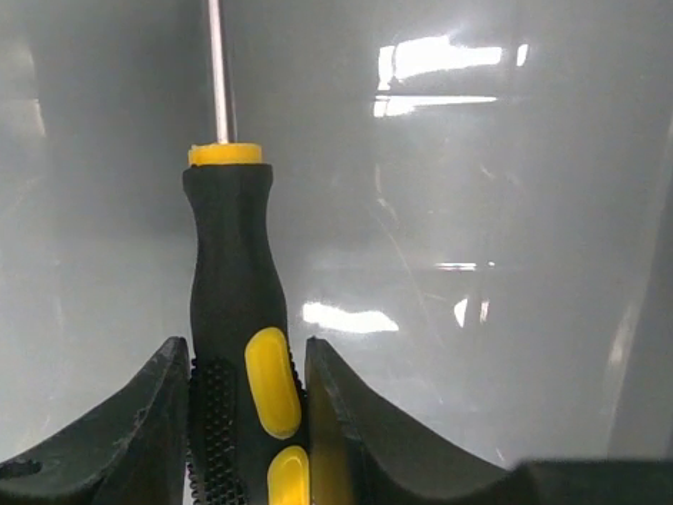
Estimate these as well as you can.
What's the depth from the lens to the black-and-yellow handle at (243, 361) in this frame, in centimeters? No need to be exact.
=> 13 centimeters.
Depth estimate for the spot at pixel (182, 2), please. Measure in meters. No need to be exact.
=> 0.16 meters.
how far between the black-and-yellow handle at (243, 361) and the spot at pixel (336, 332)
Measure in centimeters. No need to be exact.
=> 7 centimeters.
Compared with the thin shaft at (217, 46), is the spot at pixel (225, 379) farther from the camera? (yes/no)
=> No.
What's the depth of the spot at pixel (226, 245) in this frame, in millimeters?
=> 131 millimeters.
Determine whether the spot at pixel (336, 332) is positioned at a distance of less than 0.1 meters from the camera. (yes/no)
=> No.
